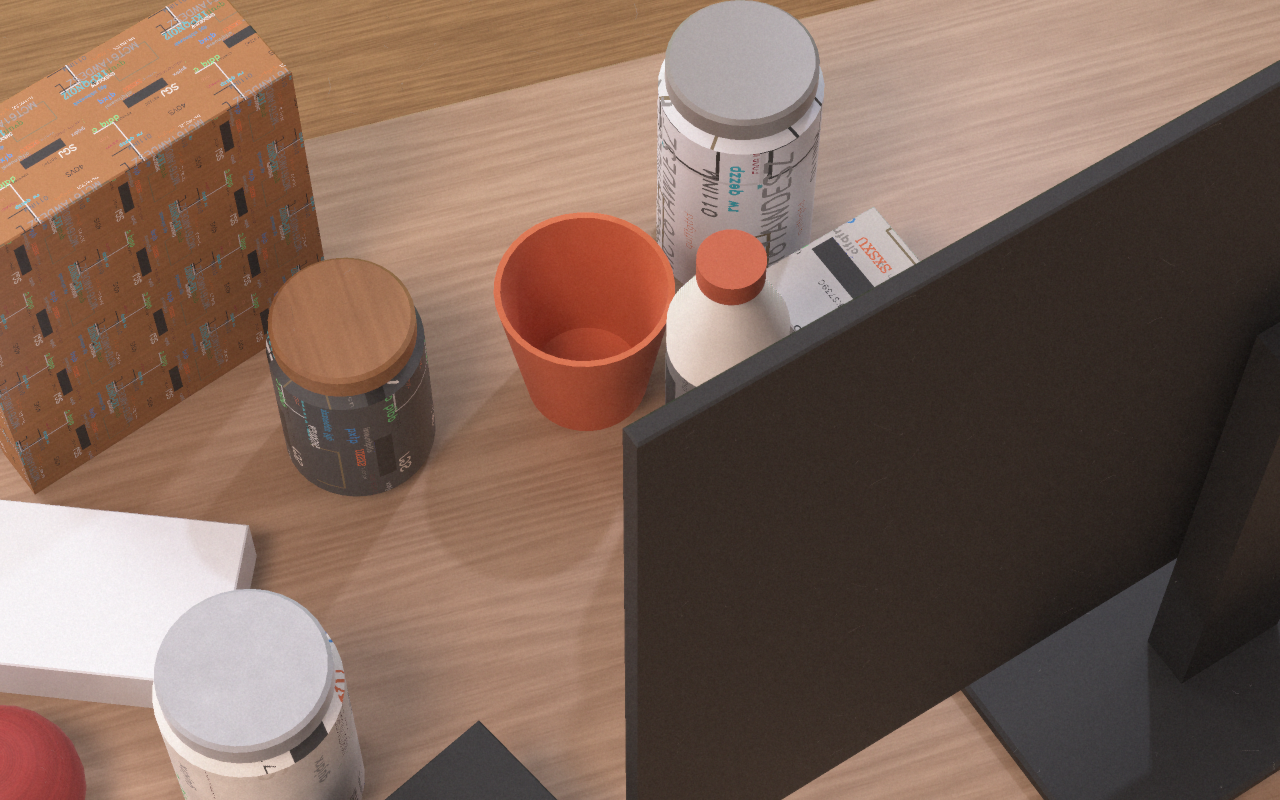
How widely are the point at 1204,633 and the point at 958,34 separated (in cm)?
38.1

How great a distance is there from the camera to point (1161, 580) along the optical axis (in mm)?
1342

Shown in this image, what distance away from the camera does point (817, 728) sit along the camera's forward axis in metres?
1.159

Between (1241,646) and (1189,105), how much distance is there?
30.5 cm

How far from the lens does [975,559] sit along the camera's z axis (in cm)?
111.0

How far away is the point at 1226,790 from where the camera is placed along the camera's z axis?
4.236 feet

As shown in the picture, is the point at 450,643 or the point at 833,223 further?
the point at 833,223

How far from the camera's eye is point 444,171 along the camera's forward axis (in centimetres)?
146.4

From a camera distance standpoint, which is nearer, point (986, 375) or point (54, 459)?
point (986, 375)

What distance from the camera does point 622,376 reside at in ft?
4.385

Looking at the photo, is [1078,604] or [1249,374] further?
[1078,604]

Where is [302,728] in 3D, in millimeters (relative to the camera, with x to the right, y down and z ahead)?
(-136, 132, 1181)

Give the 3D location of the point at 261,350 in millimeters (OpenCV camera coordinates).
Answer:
(-182, -24, 1412)

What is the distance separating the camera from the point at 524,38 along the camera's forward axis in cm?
234.1

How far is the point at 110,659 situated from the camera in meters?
1.297

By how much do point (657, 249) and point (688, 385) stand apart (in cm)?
8.4

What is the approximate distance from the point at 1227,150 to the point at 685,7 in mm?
1441
